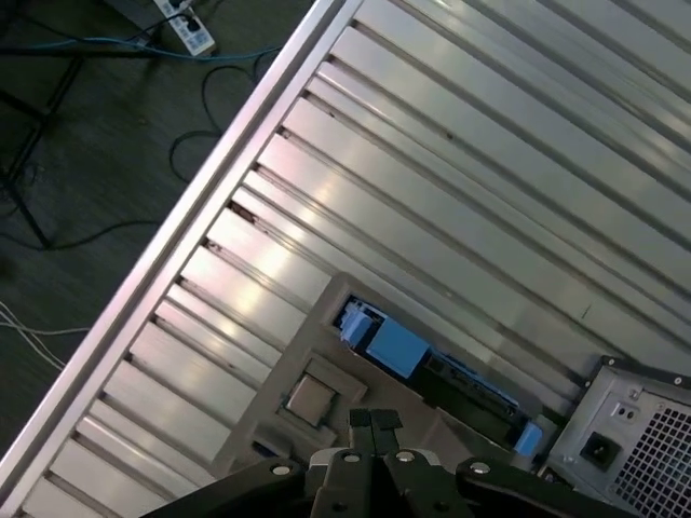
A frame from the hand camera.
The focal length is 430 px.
The z-distance from the camera to the surface at (x=464, y=58) is thirty-nine centimetres.
Taking the surface at (x=422, y=387) as the reference, the surface at (x=498, y=166) is farther away by seventeen centimetres.
The camera is separated from the surface at (x=181, y=105) by one hundred twenty-two centimetres.
The surface at (x=613, y=205) lies at roughly thirty-nine centimetres from the camera.
The camera sees the surface at (x=487, y=137) at a depth of thirty-nine centimetres.
Looking through the camera, the surface at (x=618, y=136) is about thirty-nine centimetres away.
